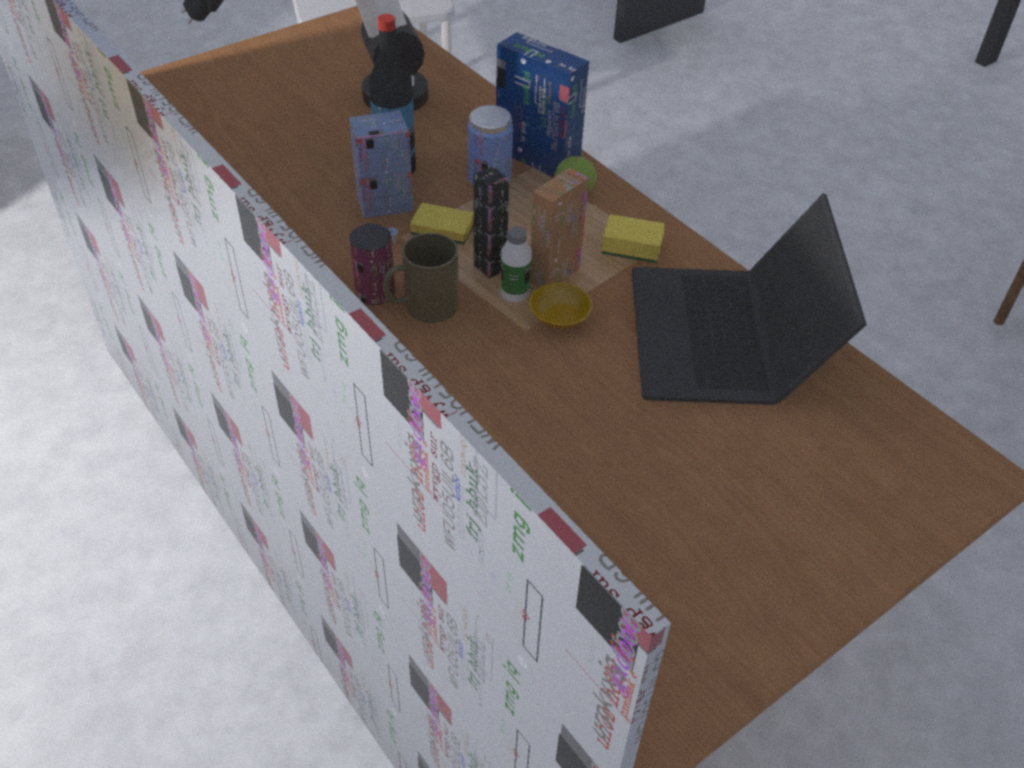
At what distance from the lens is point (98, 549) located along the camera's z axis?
2170mm

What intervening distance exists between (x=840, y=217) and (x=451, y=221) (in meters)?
1.640

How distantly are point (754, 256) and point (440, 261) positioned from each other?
1464 mm

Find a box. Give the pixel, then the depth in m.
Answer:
(558, 227), 1.643 m

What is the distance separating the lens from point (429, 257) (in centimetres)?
167.7

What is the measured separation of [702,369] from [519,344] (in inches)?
11.35

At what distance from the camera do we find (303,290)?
3.649 ft

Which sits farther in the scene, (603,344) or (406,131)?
(406,131)

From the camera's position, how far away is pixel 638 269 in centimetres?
175.5

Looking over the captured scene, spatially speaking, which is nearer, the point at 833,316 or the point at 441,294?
the point at 833,316

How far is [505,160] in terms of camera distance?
73.95 inches

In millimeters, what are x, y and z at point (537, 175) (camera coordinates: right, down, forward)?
(48, -395, 1956)

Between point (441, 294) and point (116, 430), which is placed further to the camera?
point (116, 430)

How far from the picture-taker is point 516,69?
6.088ft

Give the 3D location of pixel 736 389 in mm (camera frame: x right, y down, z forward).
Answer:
(340, 8, 1566)

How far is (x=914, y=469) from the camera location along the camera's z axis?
1482mm

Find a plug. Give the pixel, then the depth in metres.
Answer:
(195, 10), 1.857 metres

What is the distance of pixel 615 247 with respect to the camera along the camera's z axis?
1.781 meters

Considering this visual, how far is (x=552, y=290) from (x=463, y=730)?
0.711 meters
